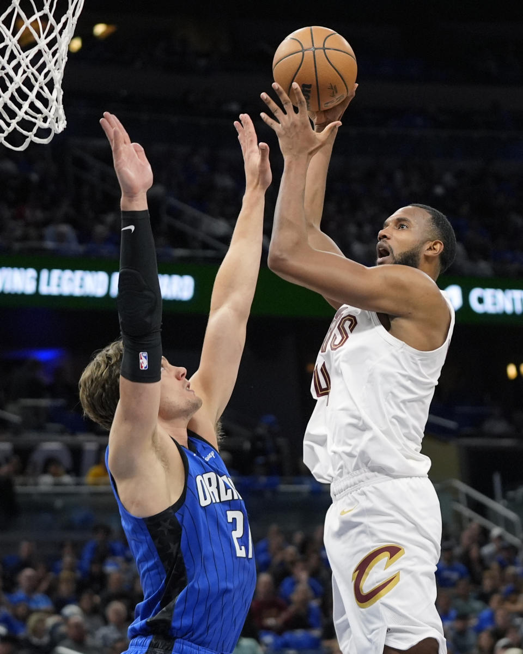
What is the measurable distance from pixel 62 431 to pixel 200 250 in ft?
14.1

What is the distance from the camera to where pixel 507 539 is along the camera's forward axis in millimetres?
13336

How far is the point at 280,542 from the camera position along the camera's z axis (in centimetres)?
1111

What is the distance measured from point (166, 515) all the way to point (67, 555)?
7714 millimetres

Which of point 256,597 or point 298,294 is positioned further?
point 298,294

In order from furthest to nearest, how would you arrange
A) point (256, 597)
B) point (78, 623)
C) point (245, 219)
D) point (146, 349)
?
point (256, 597), point (78, 623), point (245, 219), point (146, 349)

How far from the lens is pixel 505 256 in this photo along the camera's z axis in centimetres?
1834

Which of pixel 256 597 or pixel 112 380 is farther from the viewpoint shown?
pixel 256 597

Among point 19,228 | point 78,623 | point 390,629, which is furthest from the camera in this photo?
point 19,228

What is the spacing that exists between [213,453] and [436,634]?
1.02m

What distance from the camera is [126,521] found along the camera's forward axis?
2996 millimetres

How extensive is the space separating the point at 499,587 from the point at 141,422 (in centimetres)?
944

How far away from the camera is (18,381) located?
16.3 m

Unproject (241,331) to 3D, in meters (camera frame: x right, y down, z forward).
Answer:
(-0.08, 0.02, 3.78)

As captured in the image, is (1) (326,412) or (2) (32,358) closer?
(1) (326,412)

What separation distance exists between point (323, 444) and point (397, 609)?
683mm

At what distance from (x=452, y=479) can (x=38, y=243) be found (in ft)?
26.8

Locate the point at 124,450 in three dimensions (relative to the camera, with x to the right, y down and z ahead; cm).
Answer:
(-41, 37, 280)

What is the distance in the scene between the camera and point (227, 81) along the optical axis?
76.3ft

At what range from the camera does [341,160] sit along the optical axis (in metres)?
21.2

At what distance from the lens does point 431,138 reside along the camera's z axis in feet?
70.9

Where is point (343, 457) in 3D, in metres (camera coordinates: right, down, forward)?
(0.31, 0.49, 3.57)

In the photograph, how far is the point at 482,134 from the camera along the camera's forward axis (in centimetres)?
2150
